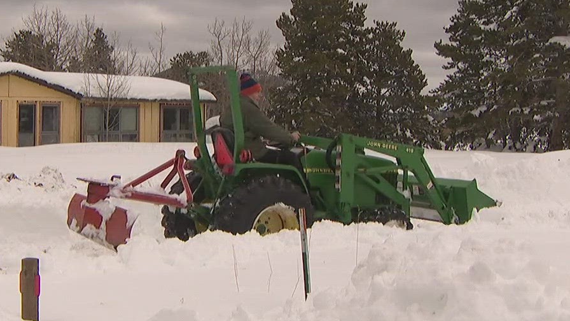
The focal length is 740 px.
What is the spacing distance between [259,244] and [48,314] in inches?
102

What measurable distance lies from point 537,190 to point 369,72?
57.9 feet

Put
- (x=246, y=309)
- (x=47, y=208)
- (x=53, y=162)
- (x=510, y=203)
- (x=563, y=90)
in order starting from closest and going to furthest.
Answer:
(x=246, y=309), (x=47, y=208), (x=510, y=203), (x=53, y=162), (x=563, y=90)

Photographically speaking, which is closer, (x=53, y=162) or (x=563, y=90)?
(x=53, y=162)

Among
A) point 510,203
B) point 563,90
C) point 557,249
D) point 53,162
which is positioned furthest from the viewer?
point 563,90

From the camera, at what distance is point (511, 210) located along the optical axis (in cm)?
1115

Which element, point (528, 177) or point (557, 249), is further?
point (528, 177)

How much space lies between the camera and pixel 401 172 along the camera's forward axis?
956 cm

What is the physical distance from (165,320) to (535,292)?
2146mm

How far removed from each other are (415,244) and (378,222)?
4397mm

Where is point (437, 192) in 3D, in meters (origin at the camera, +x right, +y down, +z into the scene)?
(1.96, 0.40, 9.81)

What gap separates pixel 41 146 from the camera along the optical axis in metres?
25.6

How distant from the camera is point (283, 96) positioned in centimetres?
3145

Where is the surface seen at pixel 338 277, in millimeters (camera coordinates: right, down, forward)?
(444, 988, 6521)

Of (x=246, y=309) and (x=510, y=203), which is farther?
(x=510, y=203)

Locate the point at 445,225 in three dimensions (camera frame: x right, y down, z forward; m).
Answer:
(2.02, 0.81, 9.68)

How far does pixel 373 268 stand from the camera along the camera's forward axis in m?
4.56

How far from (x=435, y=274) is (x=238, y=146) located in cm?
453

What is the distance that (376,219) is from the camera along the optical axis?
9.17 metres

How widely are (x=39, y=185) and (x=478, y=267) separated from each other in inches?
376

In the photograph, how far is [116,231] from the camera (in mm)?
7809

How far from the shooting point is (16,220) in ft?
33.5

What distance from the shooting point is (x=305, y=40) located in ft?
101
